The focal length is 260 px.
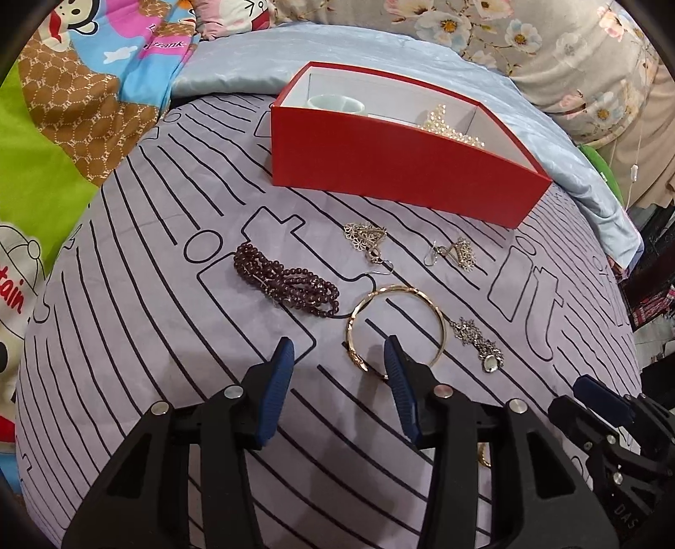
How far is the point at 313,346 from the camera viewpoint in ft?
0.423

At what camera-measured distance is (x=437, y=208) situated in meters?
0.197

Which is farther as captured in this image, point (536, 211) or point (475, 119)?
point (475, 119)

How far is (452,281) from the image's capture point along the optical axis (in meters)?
0.163

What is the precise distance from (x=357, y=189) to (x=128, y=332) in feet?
0.600

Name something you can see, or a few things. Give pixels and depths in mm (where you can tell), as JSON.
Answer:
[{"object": "pale green bangle", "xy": [335, 103]}, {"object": "silver pendant", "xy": [479, 344], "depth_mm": 142}, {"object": "gold bangle", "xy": [396, 330]}, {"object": "red box", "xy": [401, 178], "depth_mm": 175}, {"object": "light blue quilt", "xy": [252, 68], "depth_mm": 267}, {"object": "cartoon blanket", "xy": [85, 85]}]

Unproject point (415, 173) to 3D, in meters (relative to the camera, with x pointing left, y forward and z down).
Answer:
(-0.056, 0.170, -0.072)

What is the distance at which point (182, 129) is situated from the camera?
0.224m

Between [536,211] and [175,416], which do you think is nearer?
[175,416]

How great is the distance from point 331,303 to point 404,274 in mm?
51

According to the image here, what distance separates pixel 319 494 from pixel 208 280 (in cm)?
12.9

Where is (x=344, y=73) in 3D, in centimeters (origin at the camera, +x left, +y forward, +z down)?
(-0.9, 24.4, -24.0)

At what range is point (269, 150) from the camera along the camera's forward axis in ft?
0.690

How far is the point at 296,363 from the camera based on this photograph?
0.403 ft

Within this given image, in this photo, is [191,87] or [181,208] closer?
[181,208]

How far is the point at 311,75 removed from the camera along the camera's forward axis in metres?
0.246

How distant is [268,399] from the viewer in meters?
0.077

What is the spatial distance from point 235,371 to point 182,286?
0.059 meters
